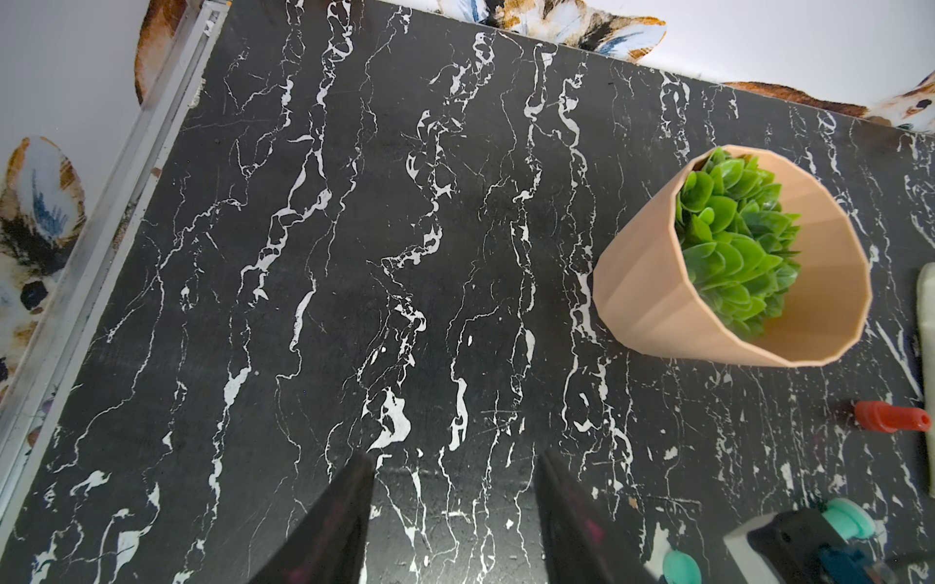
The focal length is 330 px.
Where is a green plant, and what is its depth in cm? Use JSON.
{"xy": [735, 229], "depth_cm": 19.2}
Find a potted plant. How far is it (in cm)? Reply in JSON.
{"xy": [673, 305], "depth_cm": 19.8}
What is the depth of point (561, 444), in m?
0.27
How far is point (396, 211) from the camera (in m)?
0.30
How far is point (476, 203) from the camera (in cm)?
31.4
